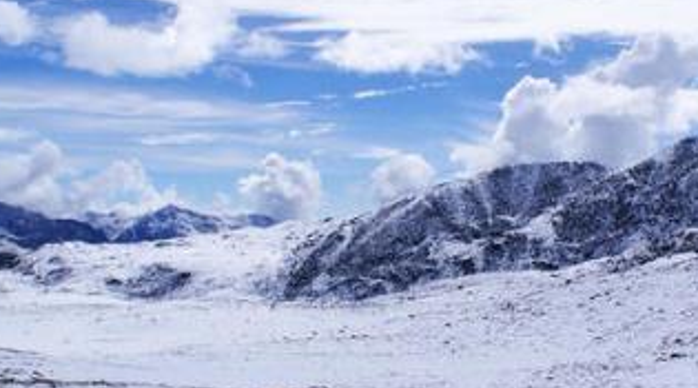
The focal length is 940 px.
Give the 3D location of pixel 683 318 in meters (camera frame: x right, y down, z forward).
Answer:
(20.16, 7.48, 55.92)

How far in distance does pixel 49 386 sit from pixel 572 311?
39.3m

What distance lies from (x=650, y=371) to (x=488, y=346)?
17596 mm

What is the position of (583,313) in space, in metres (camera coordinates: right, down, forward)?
(16.49, 8.38, 65.52)

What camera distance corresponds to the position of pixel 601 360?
51.6 meters

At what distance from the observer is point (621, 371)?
47686mm

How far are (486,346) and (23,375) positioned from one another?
96.3 ft

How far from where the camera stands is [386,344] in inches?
2746

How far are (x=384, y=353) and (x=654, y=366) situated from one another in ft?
73.5

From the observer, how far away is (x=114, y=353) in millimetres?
76211

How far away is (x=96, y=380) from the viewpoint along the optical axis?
46.7 metres

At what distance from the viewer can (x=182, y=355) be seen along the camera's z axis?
70815 mm

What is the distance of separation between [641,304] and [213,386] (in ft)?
101

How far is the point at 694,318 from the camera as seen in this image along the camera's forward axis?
180 feet

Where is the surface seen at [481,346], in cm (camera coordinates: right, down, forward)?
(891, 1017, 6284)

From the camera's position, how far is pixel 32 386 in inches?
1552

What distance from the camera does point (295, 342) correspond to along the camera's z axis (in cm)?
7620
